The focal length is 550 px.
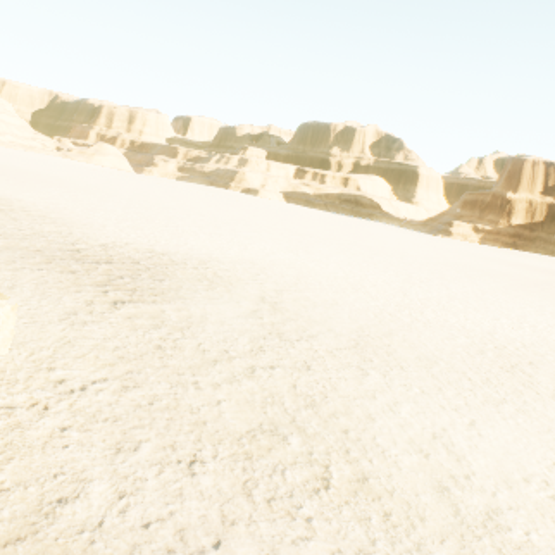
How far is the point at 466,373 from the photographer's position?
276 inches

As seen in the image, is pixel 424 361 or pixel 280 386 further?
pixel 424 361

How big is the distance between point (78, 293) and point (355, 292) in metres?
6.46

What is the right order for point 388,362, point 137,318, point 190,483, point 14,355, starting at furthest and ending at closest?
point 388,362, point 137,318, point 14,355, point 190,483

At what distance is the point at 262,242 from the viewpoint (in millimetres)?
18392

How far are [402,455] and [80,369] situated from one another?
2.41 m

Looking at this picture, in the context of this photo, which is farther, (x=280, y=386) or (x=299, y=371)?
(x=299, y=371)

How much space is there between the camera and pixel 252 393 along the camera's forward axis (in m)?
4.68

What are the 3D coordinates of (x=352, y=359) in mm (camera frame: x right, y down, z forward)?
(783, 834, 6437)

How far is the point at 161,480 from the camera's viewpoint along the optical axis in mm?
3121

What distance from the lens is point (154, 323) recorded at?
600 centimetres

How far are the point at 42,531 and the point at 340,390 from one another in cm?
320

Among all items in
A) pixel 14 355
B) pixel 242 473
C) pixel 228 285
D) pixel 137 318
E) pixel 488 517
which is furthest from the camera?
pixel 228 285

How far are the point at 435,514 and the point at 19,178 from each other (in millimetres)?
25838

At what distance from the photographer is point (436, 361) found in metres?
7.28

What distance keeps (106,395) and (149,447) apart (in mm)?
712

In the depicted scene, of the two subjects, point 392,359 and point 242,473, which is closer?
point 242,473

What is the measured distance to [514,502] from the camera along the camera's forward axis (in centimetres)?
396

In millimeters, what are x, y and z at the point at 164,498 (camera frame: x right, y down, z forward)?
(-585, 1077, 2966)

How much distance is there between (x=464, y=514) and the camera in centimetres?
363

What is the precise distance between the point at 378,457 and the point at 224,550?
65.0 inches

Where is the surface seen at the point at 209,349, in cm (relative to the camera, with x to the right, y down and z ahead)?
(-69, 66, 557)

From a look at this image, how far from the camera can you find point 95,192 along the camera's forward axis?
26.4 meters
